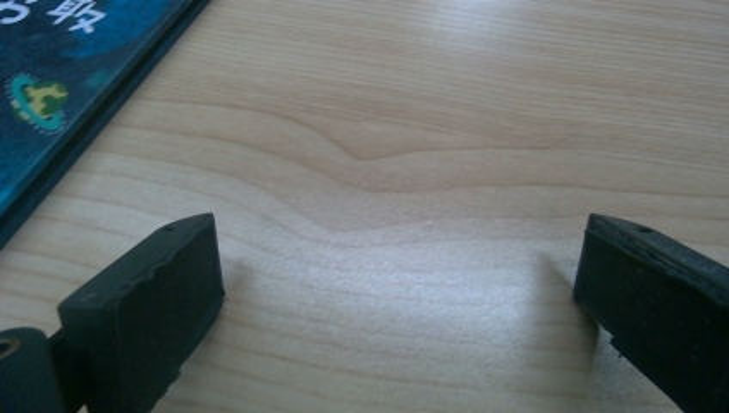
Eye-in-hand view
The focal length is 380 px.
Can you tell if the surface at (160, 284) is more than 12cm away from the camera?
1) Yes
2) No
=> 2
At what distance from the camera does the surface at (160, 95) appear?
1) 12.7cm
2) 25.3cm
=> 1
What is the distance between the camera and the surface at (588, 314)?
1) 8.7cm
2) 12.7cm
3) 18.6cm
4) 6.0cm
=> 1
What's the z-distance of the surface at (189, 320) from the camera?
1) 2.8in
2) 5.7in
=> 1
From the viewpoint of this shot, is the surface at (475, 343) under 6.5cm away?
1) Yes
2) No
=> 2
